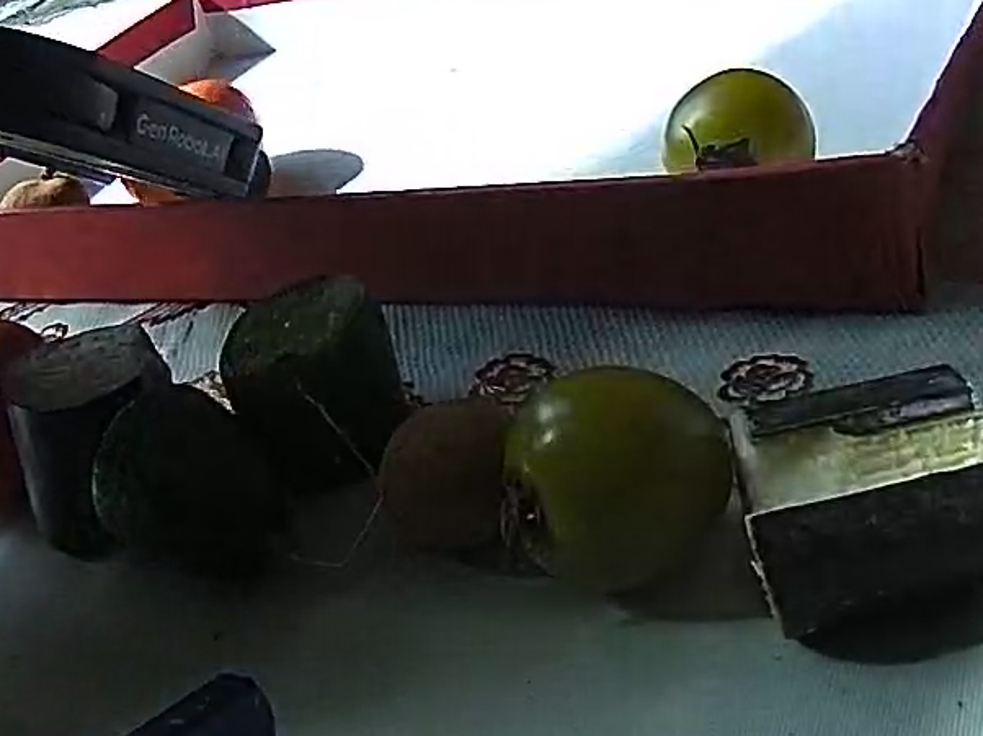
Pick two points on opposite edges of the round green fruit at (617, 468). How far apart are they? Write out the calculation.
Physical size ≈ 3.4 cm
Opposite edges: (617, 368), (617, 593)
Apparent size = 593 - 368 = 225 px
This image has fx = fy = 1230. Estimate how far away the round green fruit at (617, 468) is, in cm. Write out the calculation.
Depth = focal length * physical size / apparent size = 1230 * 3.4 / 225 = 18.6 cm
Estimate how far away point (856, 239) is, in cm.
23.1
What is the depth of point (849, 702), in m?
0.164
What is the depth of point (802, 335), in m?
0.239
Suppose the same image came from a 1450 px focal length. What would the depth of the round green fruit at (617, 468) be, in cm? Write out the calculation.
Depth = focal length * physical size / apparent size = 1450 * 3.4 / 225 = 21.9 cm
